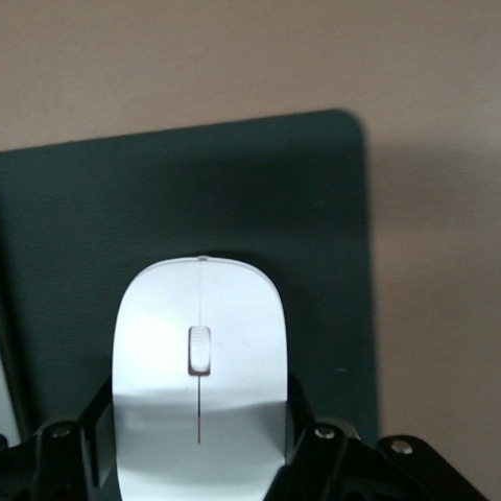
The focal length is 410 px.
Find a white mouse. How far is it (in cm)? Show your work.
Location: (200, 360)
Edges: (113, 378), (286, 378)
Apparent size = 286 - 113 = 173 px
True size ≈ 5.9 cm
Distance = focal length * true size / apparent size = 410 * 5.9 / 173 = 14.0 cm
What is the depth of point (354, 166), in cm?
15.1
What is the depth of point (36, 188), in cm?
15.3
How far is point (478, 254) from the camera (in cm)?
15.7
